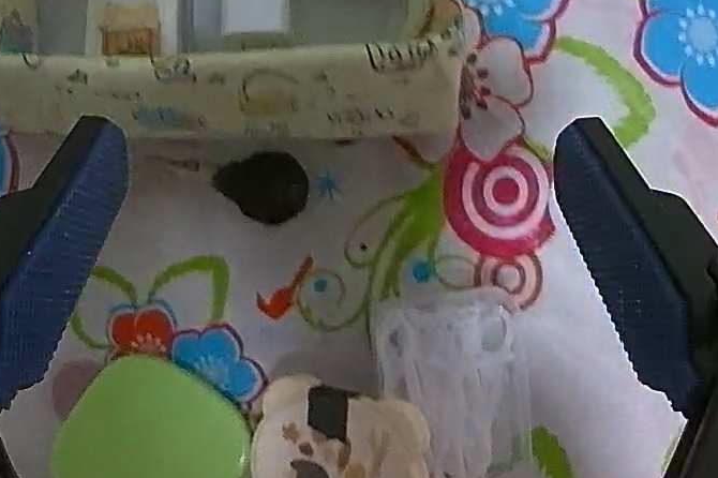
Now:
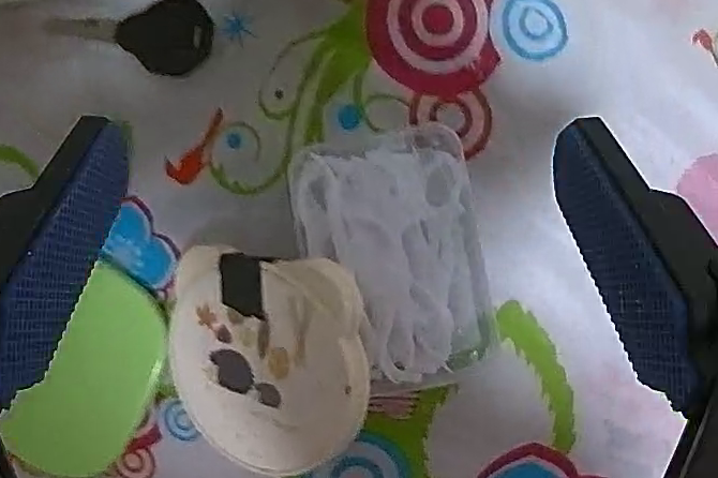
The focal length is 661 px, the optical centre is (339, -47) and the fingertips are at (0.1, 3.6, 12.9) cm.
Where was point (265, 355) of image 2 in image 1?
[343, 469]
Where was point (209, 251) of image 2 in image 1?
[300, 382]
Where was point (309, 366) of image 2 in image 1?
out of view
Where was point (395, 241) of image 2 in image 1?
[456, 383]
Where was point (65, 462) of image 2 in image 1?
out of view
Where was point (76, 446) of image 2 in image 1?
out of view
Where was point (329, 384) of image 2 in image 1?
out of view
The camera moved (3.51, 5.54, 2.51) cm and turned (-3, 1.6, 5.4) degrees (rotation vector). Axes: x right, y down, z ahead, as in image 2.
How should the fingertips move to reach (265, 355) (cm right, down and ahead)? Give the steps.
In image 1: (343, 469)
Lens distortion: too large to triangulate
Estimated depth ~ 16.9 cm
Right of the camera ~ -2.2 cm
Down from the camera ~ 11.9 cm
From the fingertips = (right, down, depth) - fingertips = (-2.2, 11.9, 16.9) - (0.1, 3.6, 12.9) = (-2.3, 8.3, 4.0) cm
Between the fingers? no
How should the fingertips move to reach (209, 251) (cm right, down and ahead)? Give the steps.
In image 1: (300, 382)
Lens distortion: too large to triangulate
Estimated depth ~ 19.4 cm
Right of the camera ~ -4.2 cm
Down from the camera ~ 9.6 cm
From the fingertips = (right, down, depth) - fingertips = (-4.2, 9.6, 19.4) - (0.1, 3.6, 12.9) = (-4.3, 6.0, 6.5) cm
Between the fingers? no
